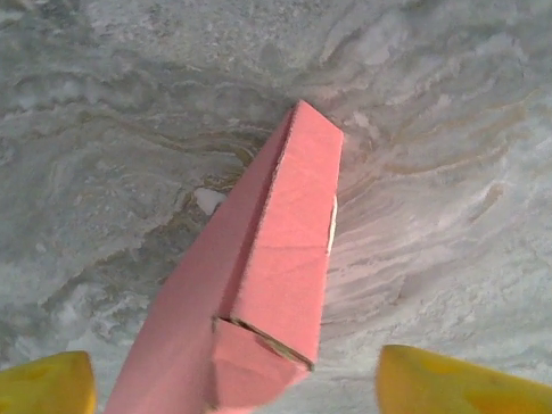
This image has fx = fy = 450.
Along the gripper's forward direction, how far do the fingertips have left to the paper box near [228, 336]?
That'd be 0.021m.
